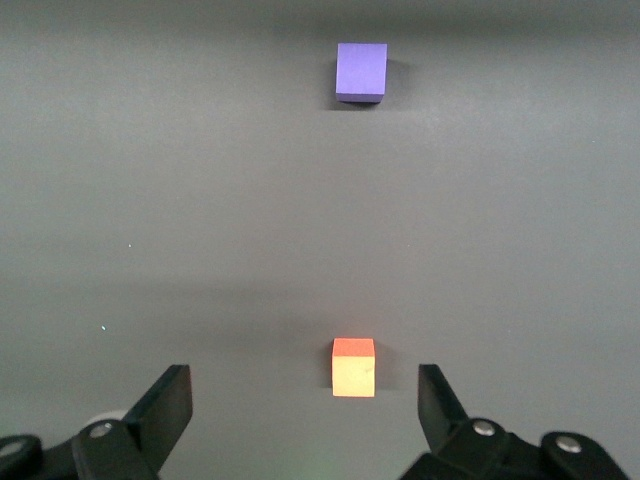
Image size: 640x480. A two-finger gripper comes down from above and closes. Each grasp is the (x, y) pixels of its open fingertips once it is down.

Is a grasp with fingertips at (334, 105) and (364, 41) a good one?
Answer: Yes

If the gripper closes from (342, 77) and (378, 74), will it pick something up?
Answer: No

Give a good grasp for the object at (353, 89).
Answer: [[329, 74], [391, 77]]

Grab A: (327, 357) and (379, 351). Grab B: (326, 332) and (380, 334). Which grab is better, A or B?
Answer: A

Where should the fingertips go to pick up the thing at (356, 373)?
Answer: [[327, 366], [380, 366]]

